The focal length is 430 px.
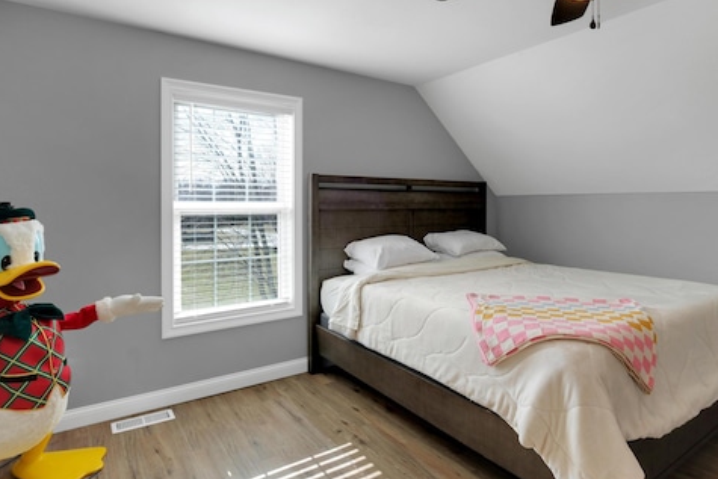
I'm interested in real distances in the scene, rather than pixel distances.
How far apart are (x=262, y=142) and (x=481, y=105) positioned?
1853 mm

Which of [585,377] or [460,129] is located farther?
[460,129]

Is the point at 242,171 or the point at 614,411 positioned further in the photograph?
the point at 242,171

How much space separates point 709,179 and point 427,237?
2030 mm

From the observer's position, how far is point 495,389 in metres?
1.81

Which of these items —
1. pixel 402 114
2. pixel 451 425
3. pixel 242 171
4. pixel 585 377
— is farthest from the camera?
pixel 402 114

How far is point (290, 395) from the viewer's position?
291 cm

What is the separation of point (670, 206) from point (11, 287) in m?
4.03

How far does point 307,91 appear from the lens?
124 inches

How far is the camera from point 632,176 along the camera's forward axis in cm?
330

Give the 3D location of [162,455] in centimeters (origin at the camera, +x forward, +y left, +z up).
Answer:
(223, 98, -107)

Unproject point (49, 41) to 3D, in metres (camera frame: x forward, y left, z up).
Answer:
(2.27, 1.69, 1.09)

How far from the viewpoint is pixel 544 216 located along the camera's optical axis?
407 cm

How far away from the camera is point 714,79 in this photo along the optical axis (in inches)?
95.9

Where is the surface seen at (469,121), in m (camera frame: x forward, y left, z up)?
(3.81, -0.99, 1.07)

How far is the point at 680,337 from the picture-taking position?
1970 millimetres

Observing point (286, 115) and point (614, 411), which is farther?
point (286, 115)

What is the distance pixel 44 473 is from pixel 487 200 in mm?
3949

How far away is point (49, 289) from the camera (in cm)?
234

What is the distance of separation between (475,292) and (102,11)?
104 inches

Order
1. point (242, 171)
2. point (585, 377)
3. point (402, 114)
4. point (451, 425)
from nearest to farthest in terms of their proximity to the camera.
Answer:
point (585, 377)
point (451, 425)
point (242, 171)
point (402, 114)

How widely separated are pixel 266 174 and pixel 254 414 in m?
1.58

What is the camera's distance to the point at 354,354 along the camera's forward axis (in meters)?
2.84
